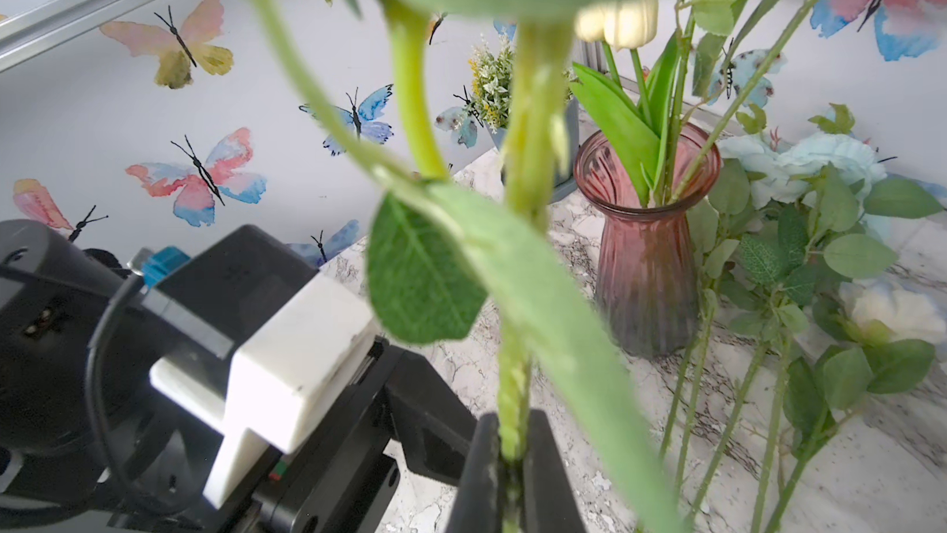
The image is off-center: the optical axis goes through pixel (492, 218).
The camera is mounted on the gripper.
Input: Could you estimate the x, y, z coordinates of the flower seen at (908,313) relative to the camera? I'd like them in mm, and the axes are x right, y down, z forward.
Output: (333, 74, 317)
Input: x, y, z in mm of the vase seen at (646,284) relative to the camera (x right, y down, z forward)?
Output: (121, 53, 324)
